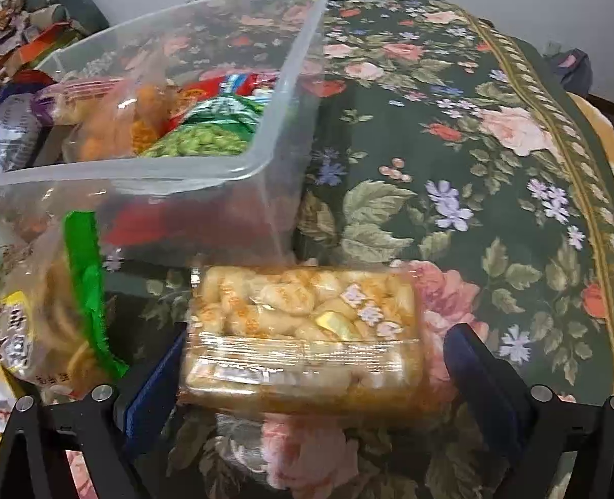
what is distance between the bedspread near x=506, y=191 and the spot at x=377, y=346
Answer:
around 0.112 meters
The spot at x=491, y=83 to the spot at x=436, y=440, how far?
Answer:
around 0.259 meters
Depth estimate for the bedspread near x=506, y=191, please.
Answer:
around 0.135 meters
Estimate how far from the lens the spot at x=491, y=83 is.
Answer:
around 0.203 meters
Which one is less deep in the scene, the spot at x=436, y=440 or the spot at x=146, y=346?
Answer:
the spot at x=436, y=440
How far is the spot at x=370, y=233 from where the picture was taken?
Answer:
around 0.135 meters
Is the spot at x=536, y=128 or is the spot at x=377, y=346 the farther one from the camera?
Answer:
the spot at x=536, y=128
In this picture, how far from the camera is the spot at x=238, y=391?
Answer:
around 0.081 meters
